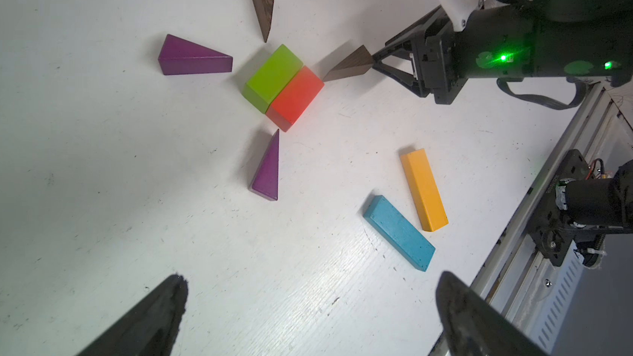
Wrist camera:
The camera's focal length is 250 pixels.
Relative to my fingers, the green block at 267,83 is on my left.
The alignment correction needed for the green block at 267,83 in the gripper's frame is 4.4 cm to the left and 2.3 cm up.
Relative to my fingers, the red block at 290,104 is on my left.
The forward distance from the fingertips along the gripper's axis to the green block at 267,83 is 18.6 cm.
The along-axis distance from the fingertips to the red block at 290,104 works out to 18.1 cm.
